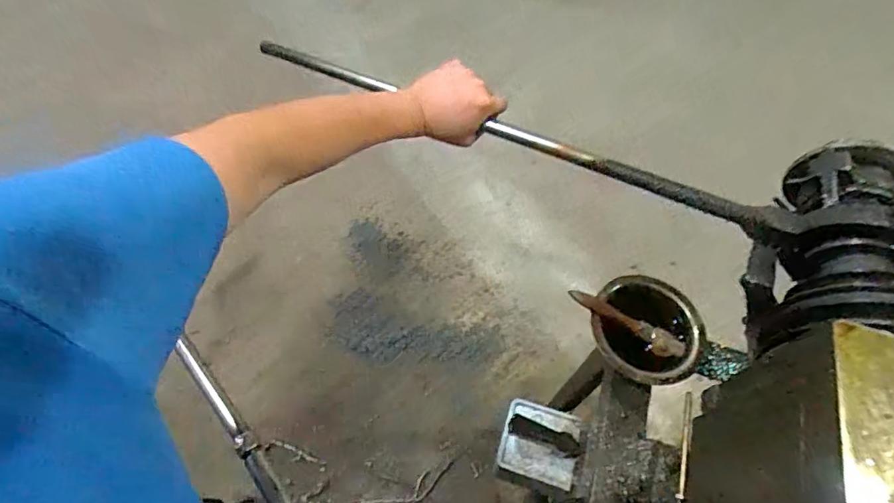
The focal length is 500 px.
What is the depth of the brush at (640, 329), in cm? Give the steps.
Opposite edges: (583, 291), (680, 357)
True span parallel to the image plane ≈ 14.1 cm
Span in pixels = sqrt((680 - 583)^2 + (357 - 291)^2) = 117 px
Distance from the camera = focal length * true span / span in pixels = 500 * 14.1 / 117 = 60.3 cm
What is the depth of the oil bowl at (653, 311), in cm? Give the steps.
Opposite edges: (591, 330), (705, 330)
True span parallel to the image plane ≈ 13.7 cm
Span in pixels = 705 - 591 = 114 px
Distance from the camera = focal length * true span / span in pixels = 500 * 13.7 / 114 = 60.1 cm
